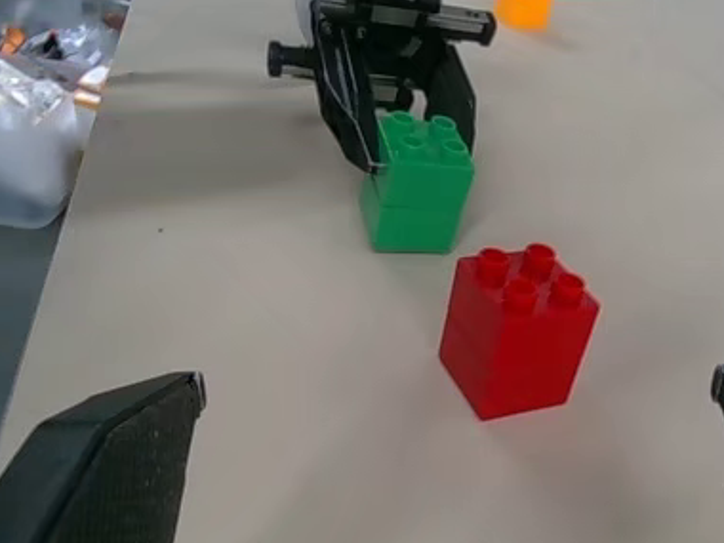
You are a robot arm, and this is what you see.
Is it the case that point <10, 100> is closer to the camera than point <465, 319>? Write 1 for yes and 0 for no.
0
Find the distance between point <496, 216> and the camera. [cm]
Around 32.2 cm
Point <355, 477> closer than point <122, 456>? Write 1 for yes and 0 for no.
0
Give me the range from the camera to point <378, 181>. [cm]
Around 28.3 cm
depth from camera for point <389, 271>
[cm]
Around 27.9 cm
Give the 3D distance separating point <465, 319> and point <496, 216>. [cm]
Around 11.7 cm
